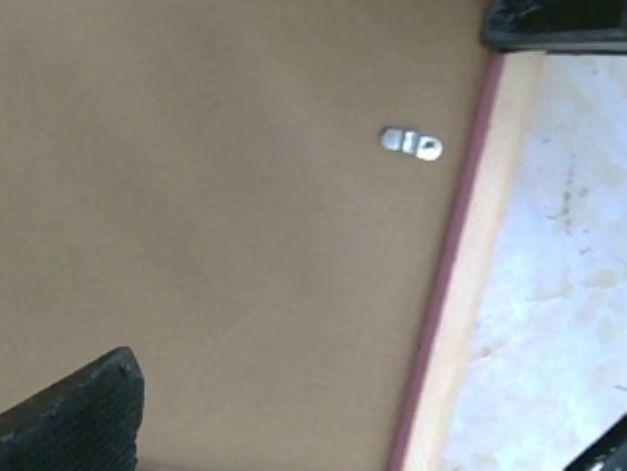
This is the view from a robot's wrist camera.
[request] What's the depth of the surface at <317, 369> in this frame?
a. 154 mm
b. 309 mm
[reply] b.
[request] What's the depth of the surface at <358, 390> in this frame?
a. 314 mm
b. 216 mm
c. 148 mm
[reply] a.
[request] What's the depth of the surface at <592, 301> in this frame?
a. 344 mm
b. 689 mm
[reply] a.
[request] What's the depth of the surface at <335, 264> in this frame?
a. 460 mm
b. 308 mm
c. 206 mm
[reply] b.
[request] What's the depth of the surface at <525, 456> in this frame?
a. 199 mm
b. 338 mm
c. 971 mm
d. 573 mm
[reply] b.
[request] What's the depth of the surface at <127, 327> in this frame?
a. 287 mm
b. 174 mm
[reply] a.
[request] Depth estimate for the surface at <260, 125>, please.
a. 297 mm
b. 588 mm
[reply] a.
